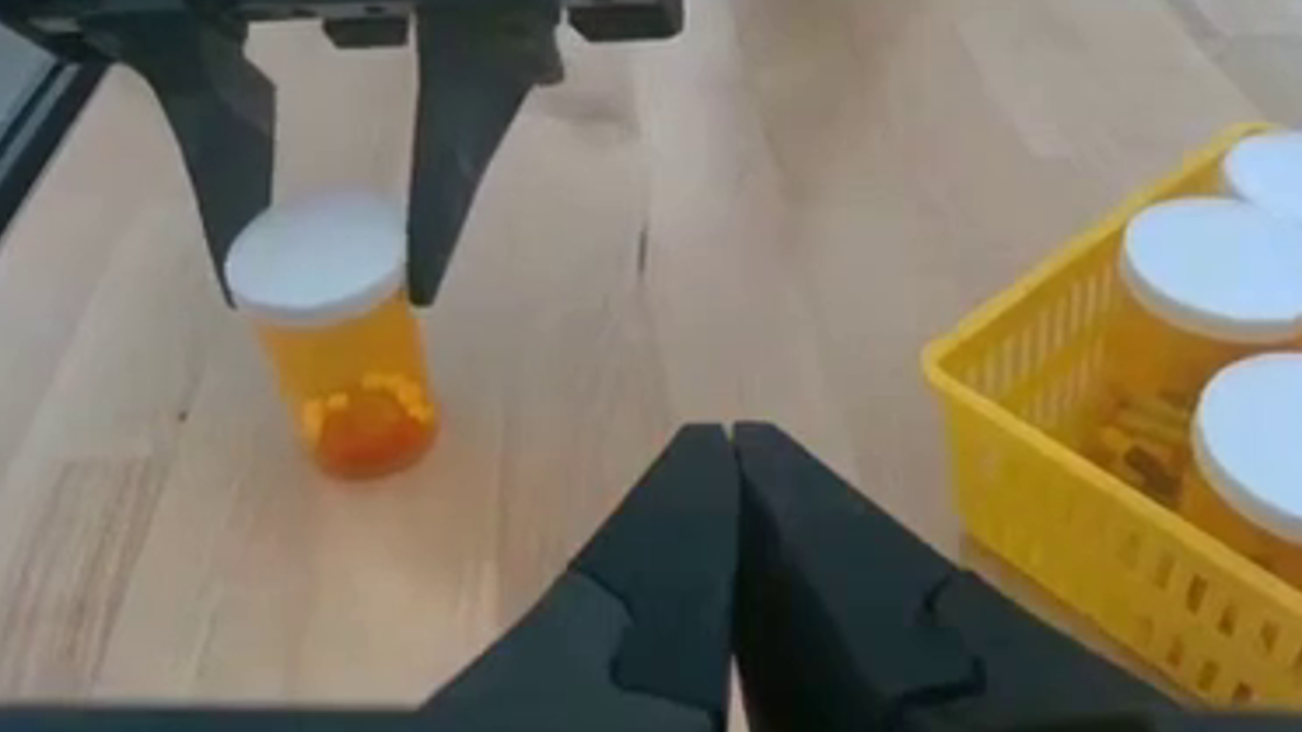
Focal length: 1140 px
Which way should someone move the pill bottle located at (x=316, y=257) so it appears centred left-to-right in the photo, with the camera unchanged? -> Right
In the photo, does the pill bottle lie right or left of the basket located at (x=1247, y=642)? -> Left
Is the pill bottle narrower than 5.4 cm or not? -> Yes
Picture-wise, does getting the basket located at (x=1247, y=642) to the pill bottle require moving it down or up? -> Up
